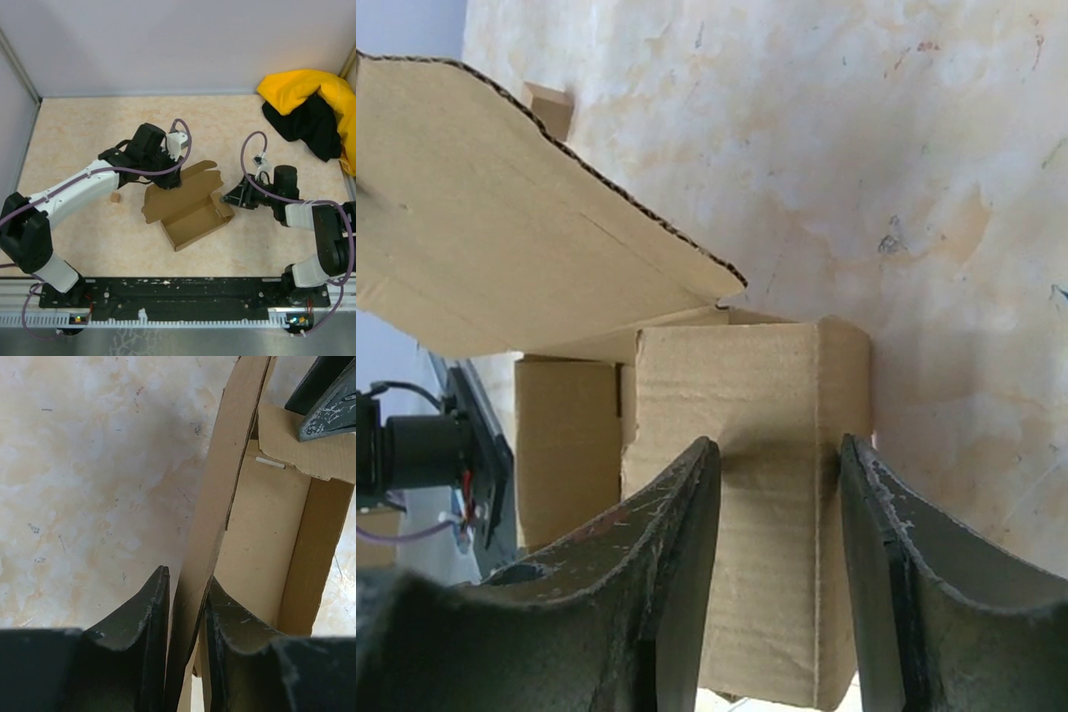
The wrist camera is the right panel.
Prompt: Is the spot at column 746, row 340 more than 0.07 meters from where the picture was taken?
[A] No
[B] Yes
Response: [B]

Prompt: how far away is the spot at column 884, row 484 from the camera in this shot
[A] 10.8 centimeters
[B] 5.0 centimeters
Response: [A]

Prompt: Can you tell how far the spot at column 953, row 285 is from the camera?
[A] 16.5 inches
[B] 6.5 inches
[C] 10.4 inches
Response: [B]

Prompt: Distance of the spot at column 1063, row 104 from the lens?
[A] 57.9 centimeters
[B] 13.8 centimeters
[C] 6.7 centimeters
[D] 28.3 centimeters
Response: [B]

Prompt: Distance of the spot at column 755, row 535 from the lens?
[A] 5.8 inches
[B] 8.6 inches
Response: [A]

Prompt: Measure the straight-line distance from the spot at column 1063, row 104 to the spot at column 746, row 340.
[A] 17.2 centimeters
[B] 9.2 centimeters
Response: [B]

